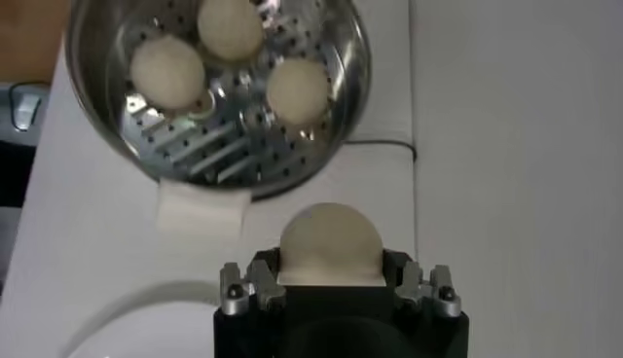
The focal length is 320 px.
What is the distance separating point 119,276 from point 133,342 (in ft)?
0.30

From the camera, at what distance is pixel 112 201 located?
468 millimetres

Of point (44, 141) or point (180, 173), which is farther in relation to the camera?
point (44, 141)

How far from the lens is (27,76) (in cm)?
114.3

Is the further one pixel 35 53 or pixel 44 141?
pixel 35 53

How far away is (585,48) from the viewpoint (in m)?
0.38

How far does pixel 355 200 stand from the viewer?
1.780 ft

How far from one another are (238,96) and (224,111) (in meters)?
0.03

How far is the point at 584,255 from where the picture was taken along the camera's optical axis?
340mm

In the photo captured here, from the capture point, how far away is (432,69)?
559 millimetres

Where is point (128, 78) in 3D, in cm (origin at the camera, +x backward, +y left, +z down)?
(-36.5, 21.5, -11.8)

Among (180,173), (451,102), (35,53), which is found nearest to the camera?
(180,173)

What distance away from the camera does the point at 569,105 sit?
0.38 metres

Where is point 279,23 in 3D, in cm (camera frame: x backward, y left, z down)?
(-41.4, 4.6, -20.4)

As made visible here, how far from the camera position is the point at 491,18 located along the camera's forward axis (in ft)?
1.55

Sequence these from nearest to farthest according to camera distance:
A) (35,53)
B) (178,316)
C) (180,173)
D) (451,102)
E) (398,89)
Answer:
(180,173)
(178,316)
(451,102)
(398,89)
(35,53)

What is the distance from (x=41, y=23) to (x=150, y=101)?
4.200ft

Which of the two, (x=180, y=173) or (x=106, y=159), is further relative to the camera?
(x=106, y=159)

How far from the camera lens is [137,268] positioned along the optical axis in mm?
458

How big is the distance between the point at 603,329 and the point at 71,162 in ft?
2.26

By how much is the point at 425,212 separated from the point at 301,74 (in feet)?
1.05

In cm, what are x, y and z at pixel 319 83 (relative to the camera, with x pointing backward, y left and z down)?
(-36.8, -0.5, -11.2)

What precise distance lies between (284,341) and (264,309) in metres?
0.02
